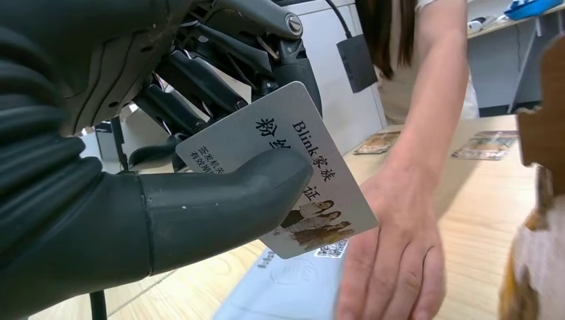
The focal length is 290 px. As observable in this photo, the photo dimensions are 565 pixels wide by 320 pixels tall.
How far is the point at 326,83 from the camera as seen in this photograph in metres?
0.452

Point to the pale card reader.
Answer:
[287, 294]

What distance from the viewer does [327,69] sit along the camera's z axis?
451 mm

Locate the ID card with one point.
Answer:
(338, 201)

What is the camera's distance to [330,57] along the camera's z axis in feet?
1.491

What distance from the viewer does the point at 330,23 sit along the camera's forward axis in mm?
453
